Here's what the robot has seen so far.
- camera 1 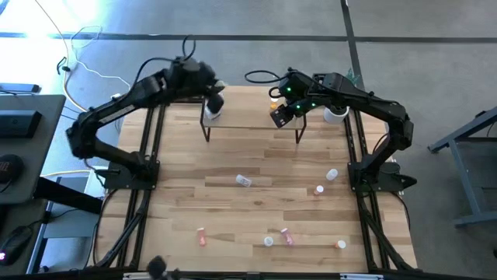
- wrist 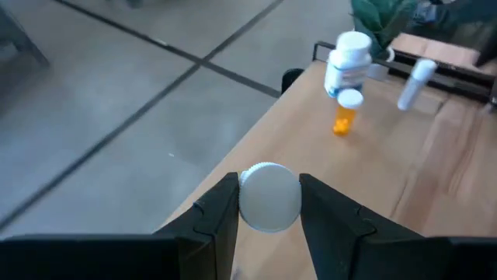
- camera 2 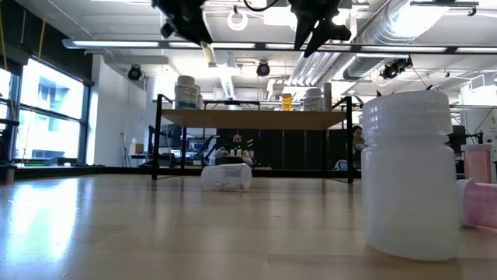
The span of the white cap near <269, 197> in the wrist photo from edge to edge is 0.02 m.
